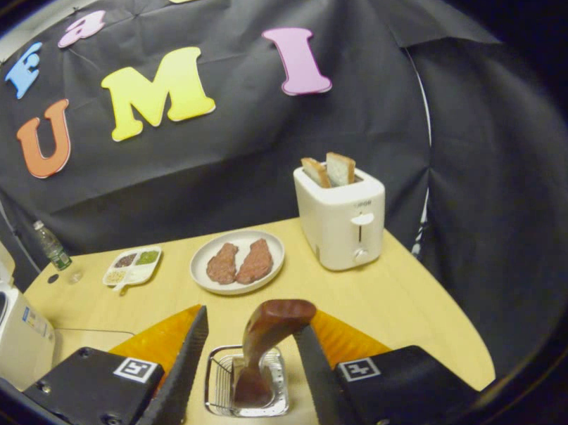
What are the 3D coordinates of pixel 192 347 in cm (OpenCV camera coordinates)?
(-4.4, 7.9, 9.0)

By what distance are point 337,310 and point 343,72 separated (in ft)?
2.56

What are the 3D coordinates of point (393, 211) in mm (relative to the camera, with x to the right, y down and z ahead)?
(445, -9, 839)

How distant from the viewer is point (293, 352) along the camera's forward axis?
0.817ft

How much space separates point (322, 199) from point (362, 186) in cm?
7.7

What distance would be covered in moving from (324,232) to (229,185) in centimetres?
43.2

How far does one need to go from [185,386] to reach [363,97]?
2.832 feet

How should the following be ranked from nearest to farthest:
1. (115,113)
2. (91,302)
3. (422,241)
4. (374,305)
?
(374,305) → (91,302) → (115,113) → (422,241)

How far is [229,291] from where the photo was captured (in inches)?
14.32

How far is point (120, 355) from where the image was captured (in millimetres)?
61

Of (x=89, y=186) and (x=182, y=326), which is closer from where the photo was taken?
(x=182, y=326)

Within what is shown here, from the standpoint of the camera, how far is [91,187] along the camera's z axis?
57.6cm

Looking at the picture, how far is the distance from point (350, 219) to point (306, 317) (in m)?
0.26

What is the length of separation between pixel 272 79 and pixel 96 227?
854 mm

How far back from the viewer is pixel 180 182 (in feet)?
2.17

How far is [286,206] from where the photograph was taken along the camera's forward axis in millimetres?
771

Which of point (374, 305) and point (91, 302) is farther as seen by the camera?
point (91, 302)

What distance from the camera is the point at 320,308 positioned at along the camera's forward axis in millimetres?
325

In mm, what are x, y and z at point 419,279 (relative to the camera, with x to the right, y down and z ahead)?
(245, 129, 332)

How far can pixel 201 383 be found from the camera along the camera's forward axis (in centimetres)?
19.9

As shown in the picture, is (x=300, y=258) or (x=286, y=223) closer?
(x=300, y=258)

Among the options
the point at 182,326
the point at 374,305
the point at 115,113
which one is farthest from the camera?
the point at 115,113

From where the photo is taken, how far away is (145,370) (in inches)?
2.02
